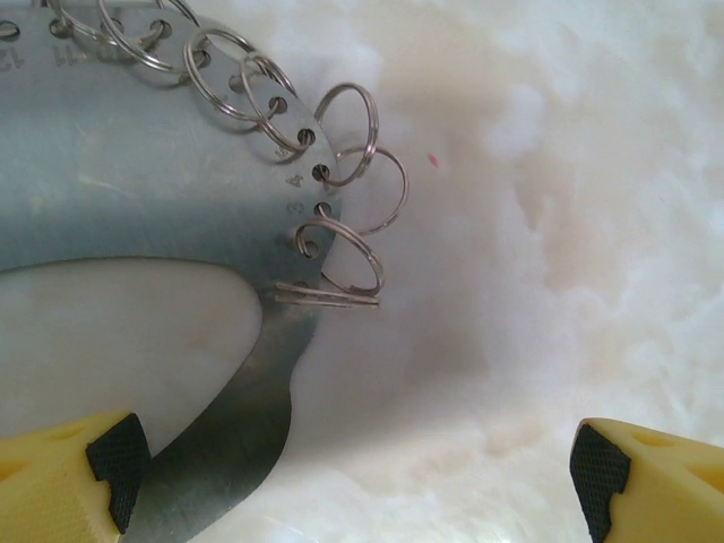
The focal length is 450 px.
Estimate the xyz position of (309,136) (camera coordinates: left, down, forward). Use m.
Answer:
(0.011, -0.033, 0.105)

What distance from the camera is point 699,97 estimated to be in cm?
14.9

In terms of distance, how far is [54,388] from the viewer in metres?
0.092

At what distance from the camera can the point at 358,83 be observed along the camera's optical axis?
0.372ft

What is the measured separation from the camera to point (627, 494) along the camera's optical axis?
7.6 cm

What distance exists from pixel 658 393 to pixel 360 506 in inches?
3.99

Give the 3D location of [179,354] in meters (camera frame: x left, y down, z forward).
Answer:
(0.039, 0.018, 0.099)

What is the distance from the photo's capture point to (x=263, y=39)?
10.7cm

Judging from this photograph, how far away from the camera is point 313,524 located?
106mm

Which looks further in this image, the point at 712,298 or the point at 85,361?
the point at 712,298

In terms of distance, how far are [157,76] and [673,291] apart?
16.1 centimetres

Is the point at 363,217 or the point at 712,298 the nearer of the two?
the point at 363,217

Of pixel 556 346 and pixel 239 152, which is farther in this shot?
pixel 556 346

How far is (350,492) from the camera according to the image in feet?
0.358

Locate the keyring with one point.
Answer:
[190, 78]

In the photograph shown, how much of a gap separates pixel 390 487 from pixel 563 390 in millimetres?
58

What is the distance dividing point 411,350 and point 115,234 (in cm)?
7.4

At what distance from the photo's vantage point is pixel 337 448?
0.356 feet
